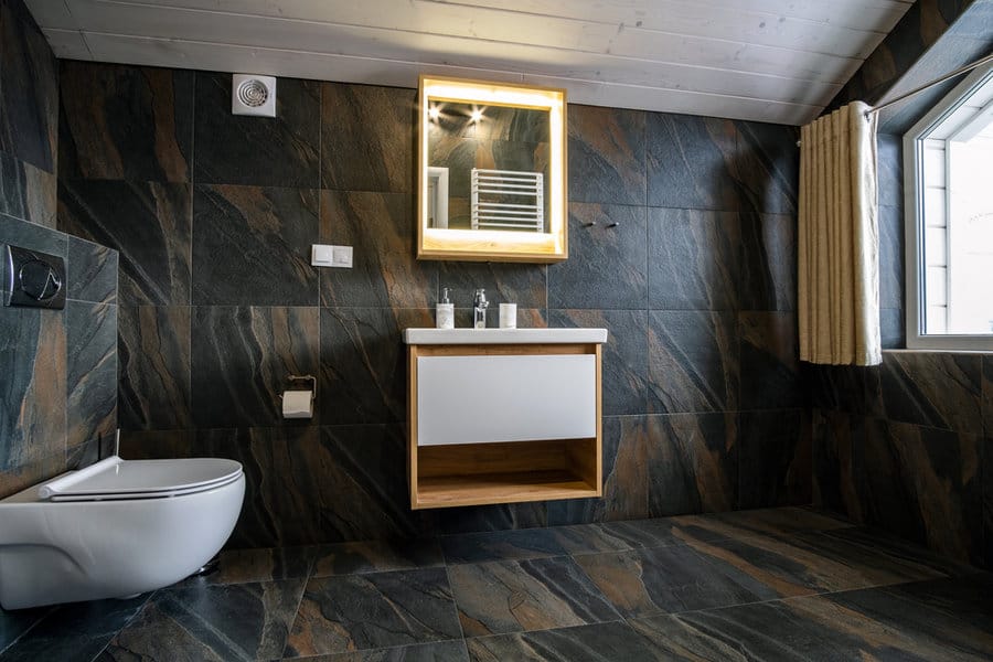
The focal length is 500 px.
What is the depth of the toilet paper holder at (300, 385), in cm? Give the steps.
Edges: (283, 391), (316, 391)
Actual size ≈ 13.2 cm
Size in the image = 316 - 283 = 33 px
Distance = focal length × actual size / size in the image = 500 × 13.2 / 33 = 200.0 cm
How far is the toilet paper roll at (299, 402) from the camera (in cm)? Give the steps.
Edges: (281, 404), (313, 404)
Actual size ≈ 12.2 cm
Size in the image = 313 - 281 = 32 px
Distance = focal length × actual size / size in the image = 500 × 12.2 / 32 = 190.6 cm
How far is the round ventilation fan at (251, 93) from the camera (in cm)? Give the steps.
Edges: (231, 95), (276, 95)
Actual size ≈ 18.3 cm
Size in the image = 276 - 231 = 45 px
Distance = focal length × actual size / size in the image = 500 × 18.3 / 45 = 203.3 cm
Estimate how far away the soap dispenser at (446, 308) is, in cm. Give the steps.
Edges: (444, 287), (445, 329)
Actual size ≈ 17.6 cm
Size in the image = √((445 - 444)² + (329 - 287)²) = 42 px
Distance = focal length × actual size / size in the image = 500 × 17.6 / 42 = 209.5 cm
